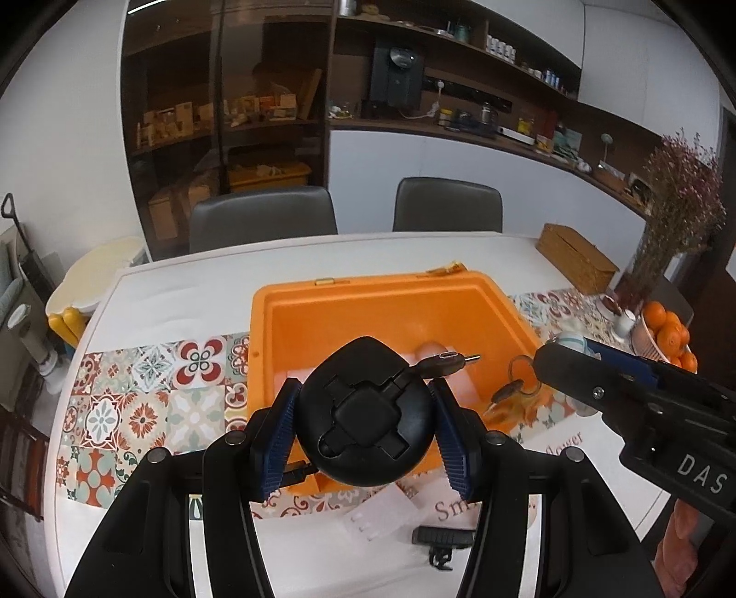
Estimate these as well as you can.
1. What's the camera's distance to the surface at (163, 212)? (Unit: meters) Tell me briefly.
From the lens, the surface at (163, 212) is about 0.986 meters away.
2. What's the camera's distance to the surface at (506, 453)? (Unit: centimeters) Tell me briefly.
Looking through the camera, the surface at (506, 453) is about 7.0 centimeters away.
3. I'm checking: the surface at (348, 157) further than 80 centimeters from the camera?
Yes.
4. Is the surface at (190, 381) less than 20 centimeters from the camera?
No.
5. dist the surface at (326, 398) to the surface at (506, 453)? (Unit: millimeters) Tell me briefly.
Measured point to point, the surface at (326, 398) and the surface at (506, 453) are 66 millimeters apart.
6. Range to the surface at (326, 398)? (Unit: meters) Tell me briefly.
The estimated depth of the surface at (326, 398) from the camera is 0.102 meters.
